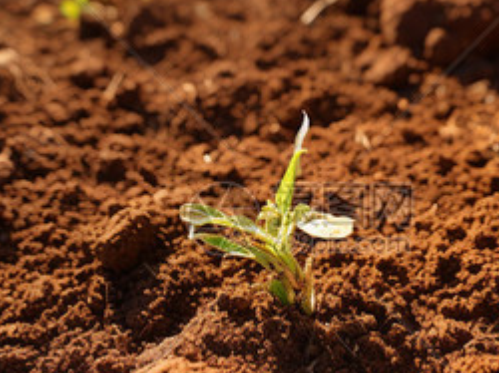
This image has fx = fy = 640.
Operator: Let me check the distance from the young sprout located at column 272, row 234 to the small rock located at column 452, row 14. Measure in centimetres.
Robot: 22.3 cm
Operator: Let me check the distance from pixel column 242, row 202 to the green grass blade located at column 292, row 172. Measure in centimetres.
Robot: 7.6 cm
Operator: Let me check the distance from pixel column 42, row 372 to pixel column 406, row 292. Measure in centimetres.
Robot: 16.4 cm
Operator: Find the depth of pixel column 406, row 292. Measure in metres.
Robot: 0.295 m
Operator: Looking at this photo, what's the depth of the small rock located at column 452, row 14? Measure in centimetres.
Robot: 41.7 cm
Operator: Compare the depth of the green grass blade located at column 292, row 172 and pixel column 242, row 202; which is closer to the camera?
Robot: the green grass blade located at column 292, row 172
